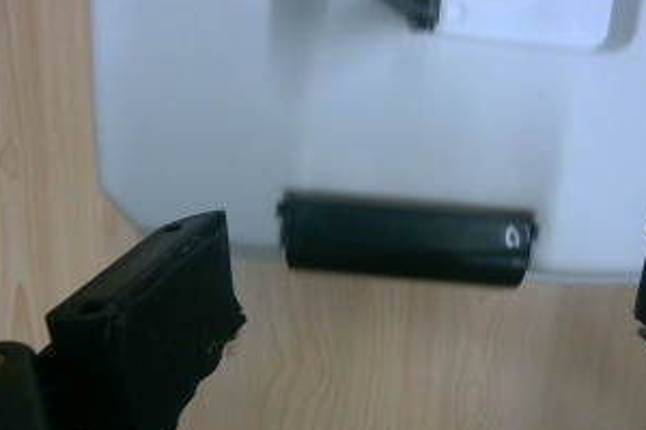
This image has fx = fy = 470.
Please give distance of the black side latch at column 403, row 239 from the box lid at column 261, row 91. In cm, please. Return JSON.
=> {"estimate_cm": 5.4}
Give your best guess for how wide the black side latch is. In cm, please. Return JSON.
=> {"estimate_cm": 2.1}
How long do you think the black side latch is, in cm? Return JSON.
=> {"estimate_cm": 6.8}
